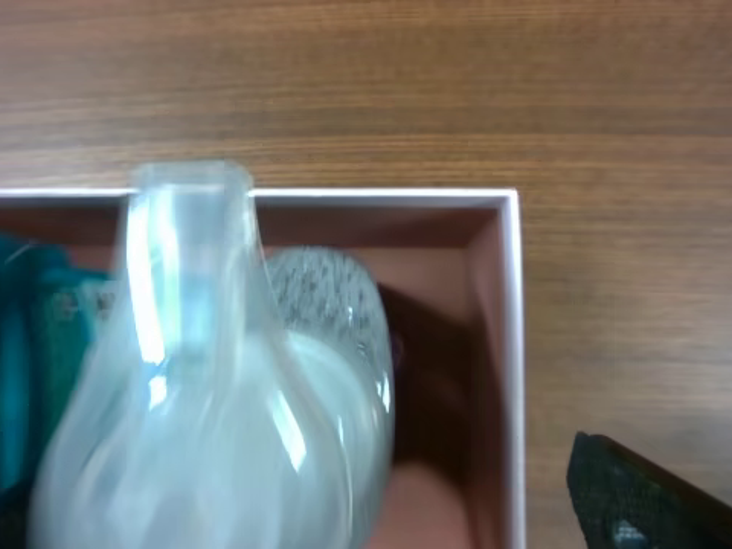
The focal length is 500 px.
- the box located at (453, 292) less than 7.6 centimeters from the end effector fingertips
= no
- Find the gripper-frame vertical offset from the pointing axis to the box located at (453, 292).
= down: 2.7 centimeters
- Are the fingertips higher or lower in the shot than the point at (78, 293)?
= lower
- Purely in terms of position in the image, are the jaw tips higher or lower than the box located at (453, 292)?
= lower
